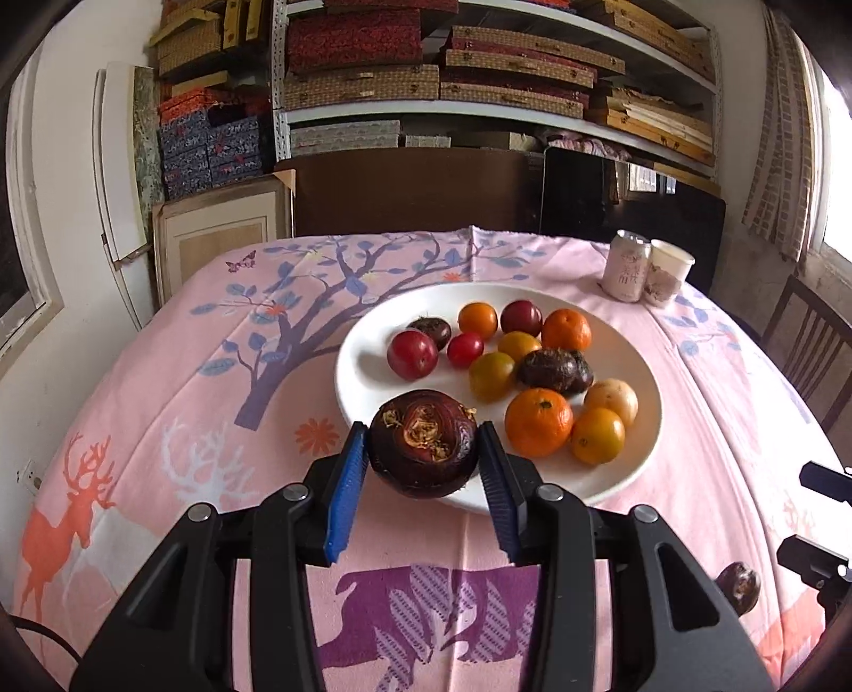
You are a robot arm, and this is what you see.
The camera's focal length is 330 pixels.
Placing cropped thumbnails of the dark fruit located at (x=421, y=443) and the paper cup side by side in their original left-to-right order, which would be at the right end, the paper cup or the dark fruit located at (x=421, y=443)?
=> the paper cup
Which half of a non-mirrored copy of this photo contains the paper cup, right or left?
=> right
If the camera moved only as far as the dark fruit located at (x=421, y=443) is away, would it still fall short of the paper cup?
=> yes
If you cropped rows off the top of the photo one at a time, which of the dark fruit located at (x=421, y=443) or the paper cup would disappear first?
=> the paper cup
